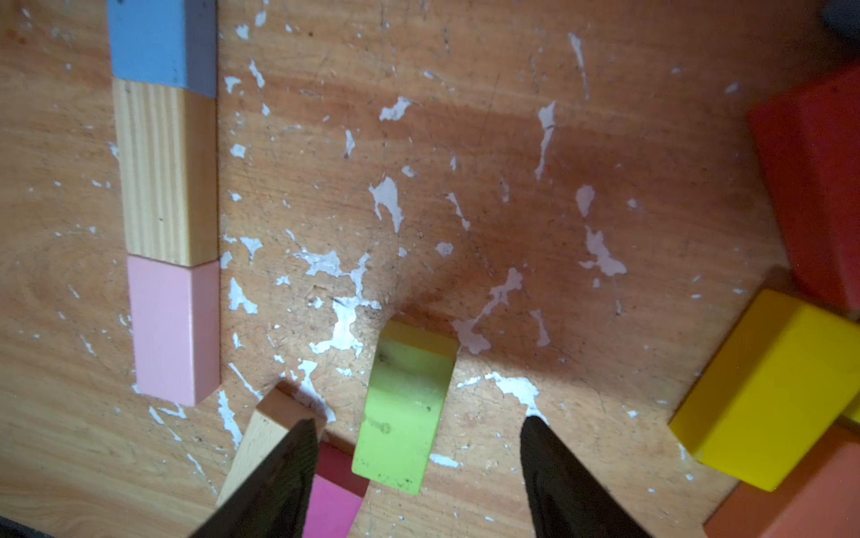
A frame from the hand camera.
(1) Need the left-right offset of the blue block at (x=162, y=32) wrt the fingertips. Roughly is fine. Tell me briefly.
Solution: 88 mm left.
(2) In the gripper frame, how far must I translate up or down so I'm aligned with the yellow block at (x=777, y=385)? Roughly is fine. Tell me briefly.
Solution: Offset is 13 mm up.
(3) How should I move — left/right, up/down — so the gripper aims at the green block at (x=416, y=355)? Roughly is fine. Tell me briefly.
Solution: Jog 2 mm left and 10 mm up.
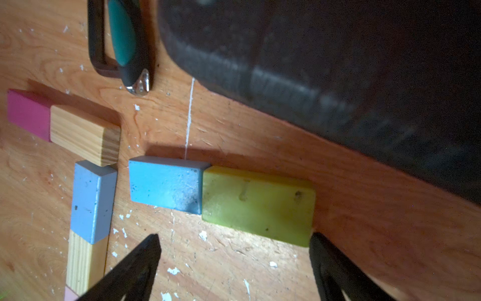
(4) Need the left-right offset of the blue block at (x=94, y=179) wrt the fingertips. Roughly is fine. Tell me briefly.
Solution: 111 mm left.
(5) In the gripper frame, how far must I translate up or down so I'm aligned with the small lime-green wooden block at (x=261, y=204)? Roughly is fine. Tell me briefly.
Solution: Offset is 21 mm up.
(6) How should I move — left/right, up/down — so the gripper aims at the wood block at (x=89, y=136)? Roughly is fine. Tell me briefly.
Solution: Jog 112 mm left and 38 mm up.
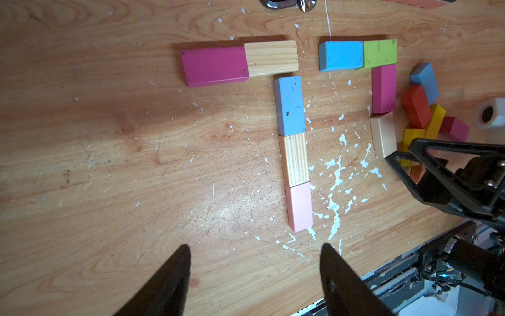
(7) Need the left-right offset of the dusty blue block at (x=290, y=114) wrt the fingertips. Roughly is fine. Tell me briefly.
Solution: 40 mm right.
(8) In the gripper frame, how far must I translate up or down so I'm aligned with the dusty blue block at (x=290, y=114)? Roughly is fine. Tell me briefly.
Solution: Offset is 33 mm up.
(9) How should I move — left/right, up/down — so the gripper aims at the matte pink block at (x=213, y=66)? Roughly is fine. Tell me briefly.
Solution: Jog 40 mm left and 81 mm up.
